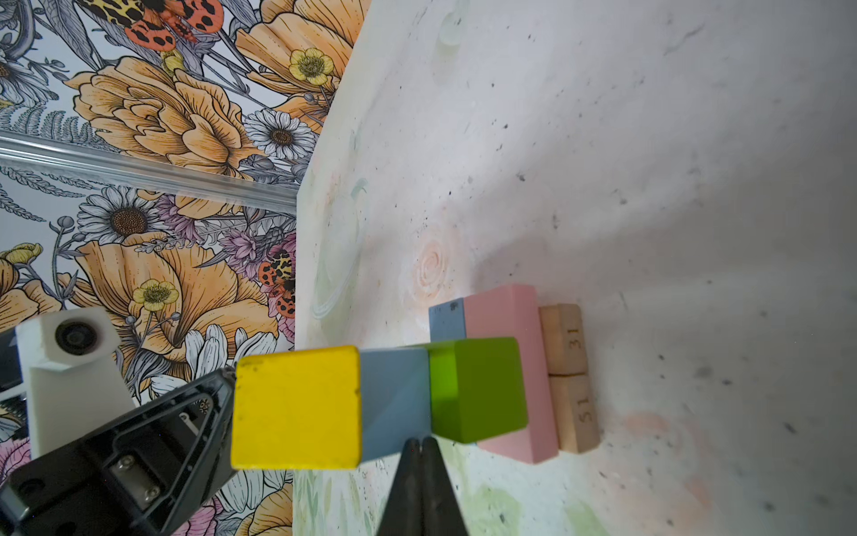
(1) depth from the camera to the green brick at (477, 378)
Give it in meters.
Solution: Relative to the camera, the green brick at (477, 378) sits at a depth of 0.096 m.
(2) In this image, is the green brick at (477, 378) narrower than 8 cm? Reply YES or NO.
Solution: YES
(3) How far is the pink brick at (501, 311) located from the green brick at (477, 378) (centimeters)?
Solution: Going straight from the pink brick at (501, 311) to the green brick at (477, 378) covers 3.1 cm.
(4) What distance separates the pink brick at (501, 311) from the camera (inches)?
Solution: The range from the camera to the pink brick at (501, 311) is 4.6 in.
